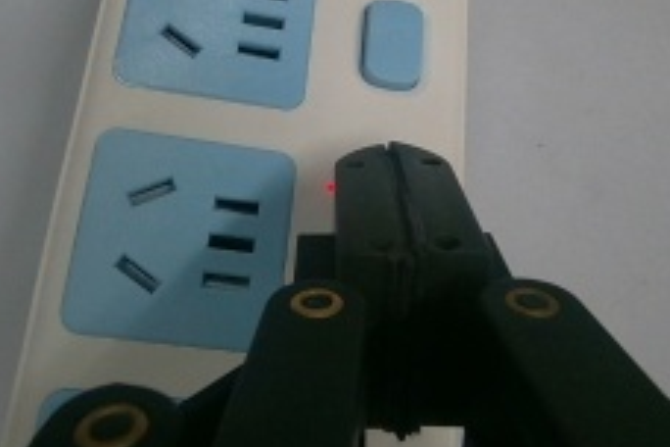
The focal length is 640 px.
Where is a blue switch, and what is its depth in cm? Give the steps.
Position in the image: (392, 60)
Endpoints: (362, 45), (421, 45)
Size in the image = 421 - 362 = 59 px
Real size ~ 1.2 cm
Distance from the camera = focal length * real size / size in the image = 640 * 1.2 / 59 = 13.0 cm
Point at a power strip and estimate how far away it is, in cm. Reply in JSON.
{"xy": [280, 60], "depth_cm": 11.8}
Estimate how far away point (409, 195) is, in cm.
8.8
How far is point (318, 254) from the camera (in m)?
0.098
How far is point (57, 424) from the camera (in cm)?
5.6
